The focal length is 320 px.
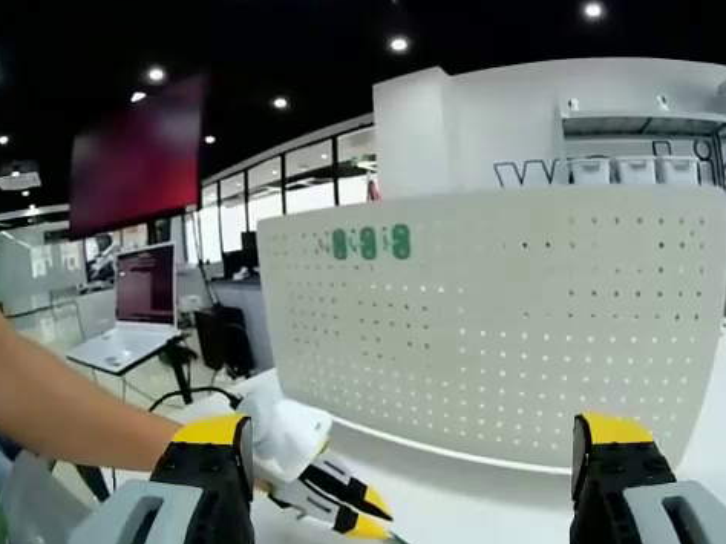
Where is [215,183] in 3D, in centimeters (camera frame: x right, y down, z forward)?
(-284.2, -163.9, 552.9)

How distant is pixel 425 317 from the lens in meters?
0.404

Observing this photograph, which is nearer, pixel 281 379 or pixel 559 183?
pixel 281 379

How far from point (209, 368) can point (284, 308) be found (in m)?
2.669

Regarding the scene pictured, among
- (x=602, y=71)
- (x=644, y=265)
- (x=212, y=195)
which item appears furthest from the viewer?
(x=212, y=195)

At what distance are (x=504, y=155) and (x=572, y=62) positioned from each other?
114.2 cm

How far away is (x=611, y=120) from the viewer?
1530mm

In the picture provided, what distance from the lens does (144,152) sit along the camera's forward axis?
66.3 centimetres

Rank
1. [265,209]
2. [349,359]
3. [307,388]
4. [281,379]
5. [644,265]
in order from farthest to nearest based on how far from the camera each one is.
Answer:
[265,209] > [281,379] > [307,388] > [349,359] > [644,265]

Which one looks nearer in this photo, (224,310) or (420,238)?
(420,238)

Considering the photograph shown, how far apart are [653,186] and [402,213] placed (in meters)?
0.300

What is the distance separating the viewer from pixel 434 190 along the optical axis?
8.707ft

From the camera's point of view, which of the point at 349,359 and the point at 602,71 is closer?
the point at 349,359

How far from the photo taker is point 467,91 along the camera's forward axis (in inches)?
101.21

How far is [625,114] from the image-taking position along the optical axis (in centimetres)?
139.8

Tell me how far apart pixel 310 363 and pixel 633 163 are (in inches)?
85.16

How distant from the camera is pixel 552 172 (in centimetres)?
224.3

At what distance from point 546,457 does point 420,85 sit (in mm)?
2988

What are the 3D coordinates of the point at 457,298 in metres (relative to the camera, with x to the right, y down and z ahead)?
(0.112, 0.031, 0.374)

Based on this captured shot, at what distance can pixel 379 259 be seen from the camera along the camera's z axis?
0.434 meters

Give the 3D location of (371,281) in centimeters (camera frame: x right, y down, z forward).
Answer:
(1.1, 1.3, 44.6)

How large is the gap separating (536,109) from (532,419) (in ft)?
9.099

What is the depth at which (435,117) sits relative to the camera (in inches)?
99.82
